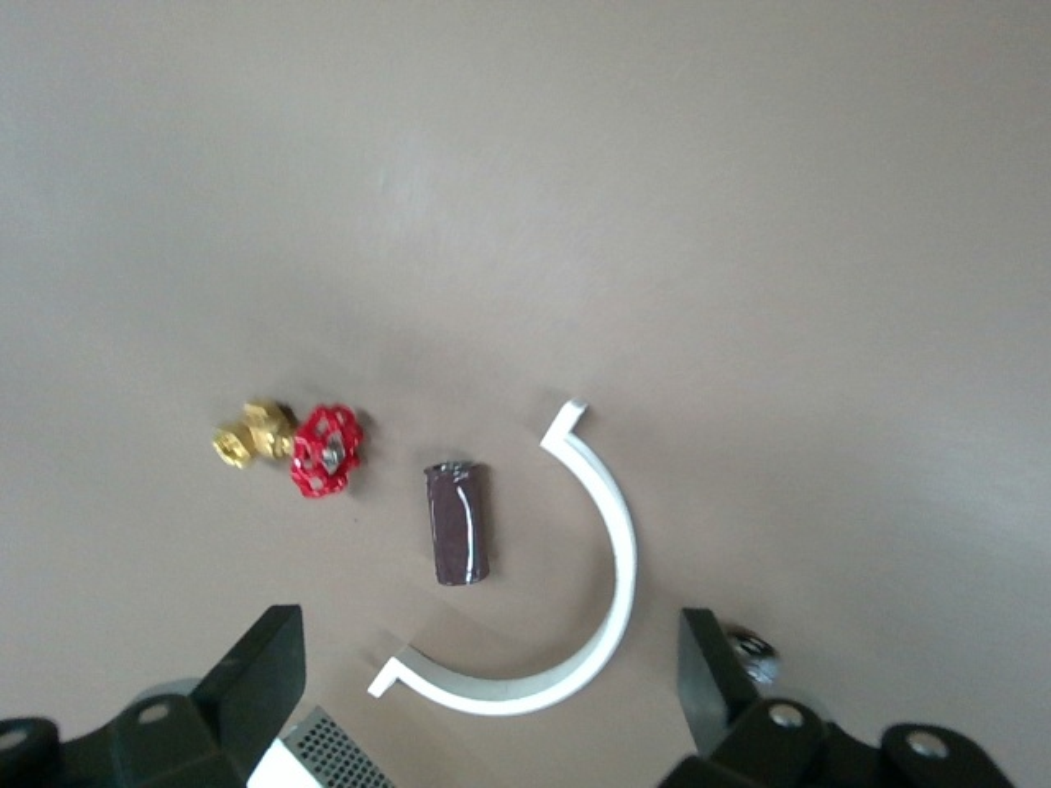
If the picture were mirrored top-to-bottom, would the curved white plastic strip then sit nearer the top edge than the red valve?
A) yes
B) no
A
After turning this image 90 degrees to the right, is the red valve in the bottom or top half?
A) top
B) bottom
A
